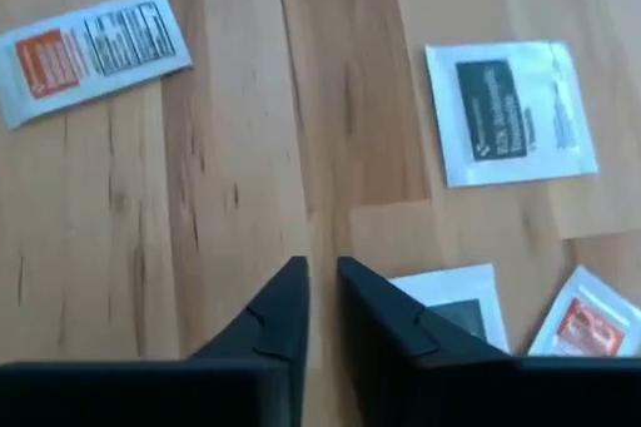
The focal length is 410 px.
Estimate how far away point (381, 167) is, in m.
0.139
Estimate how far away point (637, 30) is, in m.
0.158
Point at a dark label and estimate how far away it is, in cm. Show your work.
Location: (493, 112)
Endpoints: (483, 62), (502, 158)
Span in the image = √((502 - 483)² + (158 - 62)²) = 98 px
True span ≈ 3.7 cm
Depth = focal length · true span / span in the image = 410 · 3.7 / 98 = 15.5 cm
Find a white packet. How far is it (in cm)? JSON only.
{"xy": [107, 46], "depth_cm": 13.6}
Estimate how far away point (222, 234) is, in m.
0.130
